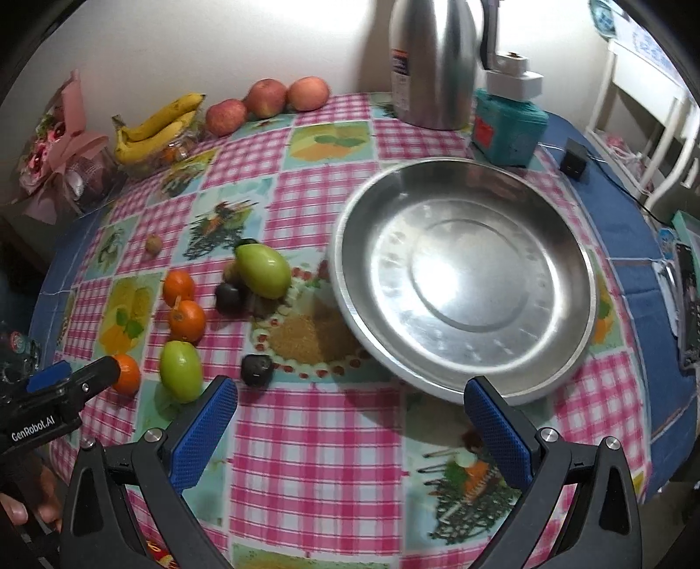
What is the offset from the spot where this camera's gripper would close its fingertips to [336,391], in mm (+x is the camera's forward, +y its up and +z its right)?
(56, -28, -10)

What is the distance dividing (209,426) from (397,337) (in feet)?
0.468

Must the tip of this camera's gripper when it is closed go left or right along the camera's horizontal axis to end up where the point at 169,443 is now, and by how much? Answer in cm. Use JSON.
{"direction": "left", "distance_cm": 5.5}

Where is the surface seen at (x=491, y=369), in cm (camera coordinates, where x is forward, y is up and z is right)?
(17.4, -5.1, 10.5)

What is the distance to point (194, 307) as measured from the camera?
20.2cm

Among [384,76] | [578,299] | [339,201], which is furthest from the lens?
[384,76]

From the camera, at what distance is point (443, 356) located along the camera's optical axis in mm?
185

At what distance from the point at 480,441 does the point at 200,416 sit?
16.8cm

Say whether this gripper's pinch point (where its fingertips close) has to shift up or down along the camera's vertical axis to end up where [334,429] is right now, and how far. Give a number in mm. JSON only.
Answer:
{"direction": "down", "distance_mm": 52}

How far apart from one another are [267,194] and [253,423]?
24.0 centimetres

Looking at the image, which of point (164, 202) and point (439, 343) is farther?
point (164, 202)

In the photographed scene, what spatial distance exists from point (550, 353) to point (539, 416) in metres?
0.049

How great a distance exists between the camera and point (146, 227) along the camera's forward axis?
0.304 meters

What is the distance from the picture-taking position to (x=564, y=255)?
0.628ft

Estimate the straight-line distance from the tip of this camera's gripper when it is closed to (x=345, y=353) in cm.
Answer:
6.7

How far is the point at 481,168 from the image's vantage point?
228 mm

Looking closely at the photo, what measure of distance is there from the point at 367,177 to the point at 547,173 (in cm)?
25.6

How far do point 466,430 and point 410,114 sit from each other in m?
0.390

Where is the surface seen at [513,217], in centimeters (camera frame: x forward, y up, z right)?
(22.8, 8.6, 16.8)

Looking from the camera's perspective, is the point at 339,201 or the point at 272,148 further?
the point at 272,148

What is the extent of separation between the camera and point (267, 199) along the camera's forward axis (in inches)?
11.02

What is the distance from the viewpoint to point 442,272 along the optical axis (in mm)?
215

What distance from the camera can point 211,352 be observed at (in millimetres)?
208

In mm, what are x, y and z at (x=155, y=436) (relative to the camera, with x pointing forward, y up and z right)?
(60, -42, -61)

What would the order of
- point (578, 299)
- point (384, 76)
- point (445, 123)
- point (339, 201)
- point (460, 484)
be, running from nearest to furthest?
point (460, 484)
point (578, 299)
point (339, 201)
point (445, 123)
point (384, 76)

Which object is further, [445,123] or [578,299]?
[445,123]

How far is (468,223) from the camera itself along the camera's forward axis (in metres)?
0.235
